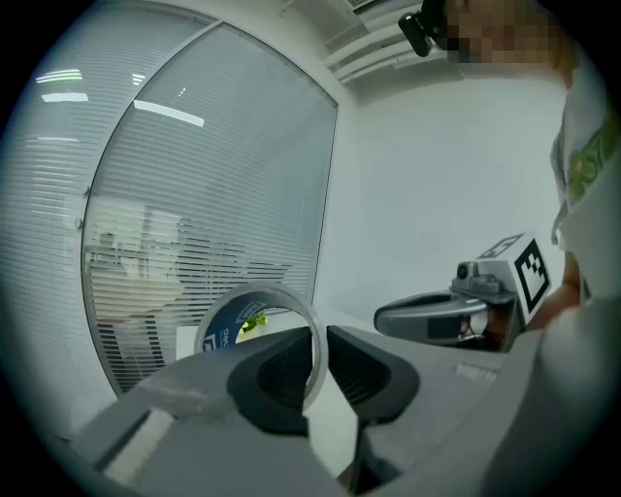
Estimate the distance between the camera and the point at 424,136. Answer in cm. 61.3
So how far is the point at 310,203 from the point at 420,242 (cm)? 62.2
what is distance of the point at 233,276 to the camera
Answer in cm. 56.0
